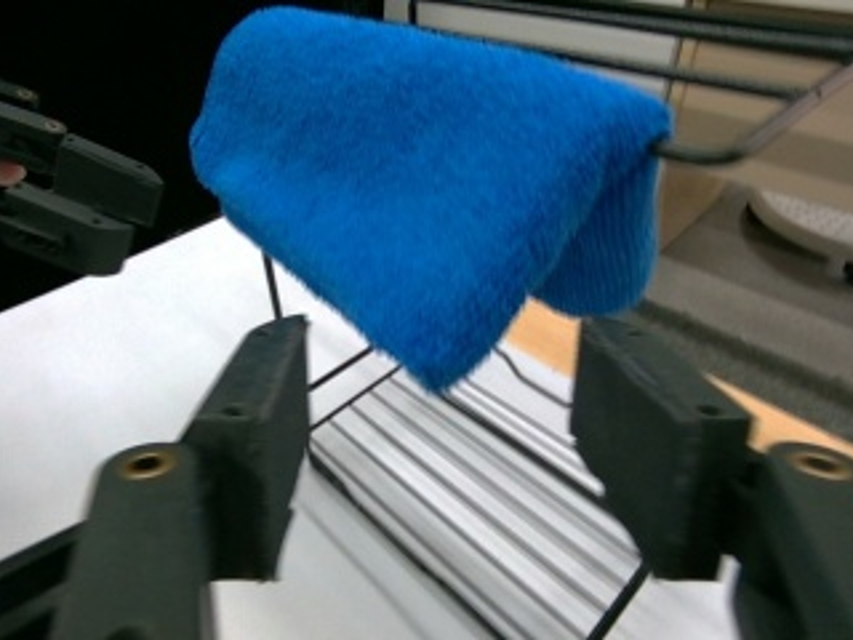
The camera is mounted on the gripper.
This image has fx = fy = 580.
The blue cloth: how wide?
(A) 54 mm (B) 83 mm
B

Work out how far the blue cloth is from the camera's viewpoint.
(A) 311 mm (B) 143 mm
B

